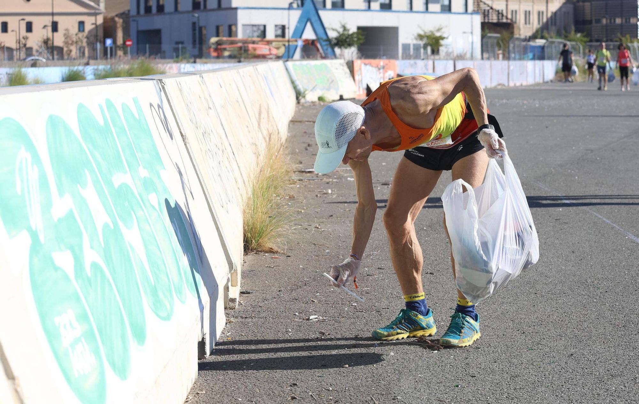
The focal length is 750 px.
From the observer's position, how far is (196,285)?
12.7ft

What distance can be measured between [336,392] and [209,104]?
313 centimetres

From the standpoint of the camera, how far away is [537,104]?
26.1 metres

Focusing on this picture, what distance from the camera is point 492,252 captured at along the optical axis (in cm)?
415

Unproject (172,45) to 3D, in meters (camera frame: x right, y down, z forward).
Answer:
(-13.84, -14.76, 70.50)

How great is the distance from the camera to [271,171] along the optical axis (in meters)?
8.51

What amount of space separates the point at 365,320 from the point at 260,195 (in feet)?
8.03

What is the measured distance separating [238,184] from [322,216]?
210 centimetres

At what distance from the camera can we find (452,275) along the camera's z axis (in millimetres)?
6074

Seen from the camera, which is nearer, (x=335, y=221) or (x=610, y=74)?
(x=335, y=221)

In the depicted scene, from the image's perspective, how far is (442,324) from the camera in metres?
4.80

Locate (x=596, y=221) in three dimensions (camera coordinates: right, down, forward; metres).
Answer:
(2.95, 0.21, 7.96)

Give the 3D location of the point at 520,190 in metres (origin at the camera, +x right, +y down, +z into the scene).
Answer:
(1.18, -0.07, 4.39)

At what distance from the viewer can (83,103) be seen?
10.2ft

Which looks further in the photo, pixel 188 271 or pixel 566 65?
pixel 566 65

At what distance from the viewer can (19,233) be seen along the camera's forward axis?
2205 mm

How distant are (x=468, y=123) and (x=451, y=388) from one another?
5.16 ft

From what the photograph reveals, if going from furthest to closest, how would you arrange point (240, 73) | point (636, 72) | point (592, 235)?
1. point (636, 72)
2. point (240, 73)
3. point (592, 235)

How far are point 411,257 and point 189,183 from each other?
55.9 inches

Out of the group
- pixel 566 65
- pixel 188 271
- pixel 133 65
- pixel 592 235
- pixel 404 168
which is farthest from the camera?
pixel 566 65

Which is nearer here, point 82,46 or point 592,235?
point 592,235

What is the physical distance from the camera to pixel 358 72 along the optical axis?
1293 inches

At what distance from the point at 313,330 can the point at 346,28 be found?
65386mm
